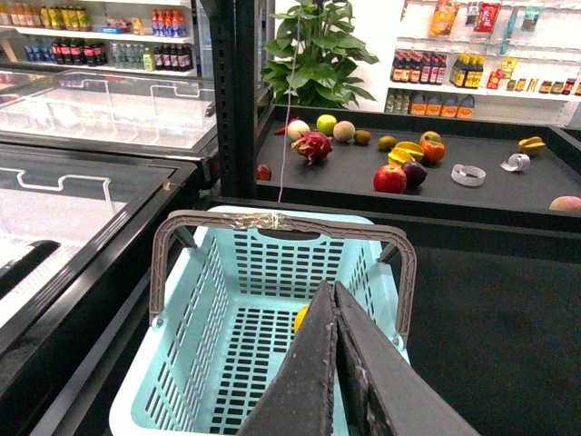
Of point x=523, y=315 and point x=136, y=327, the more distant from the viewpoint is point x=523, y=315.
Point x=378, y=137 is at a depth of 1.525 m.
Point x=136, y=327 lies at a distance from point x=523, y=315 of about 0.720 m.
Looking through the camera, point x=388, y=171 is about 1.086 m away.
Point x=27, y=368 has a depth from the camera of 0.402 m.
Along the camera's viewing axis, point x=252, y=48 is 0.758 m out.
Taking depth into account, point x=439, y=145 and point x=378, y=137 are 0.289 m apart.
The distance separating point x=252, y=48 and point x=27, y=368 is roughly 0.673 m.
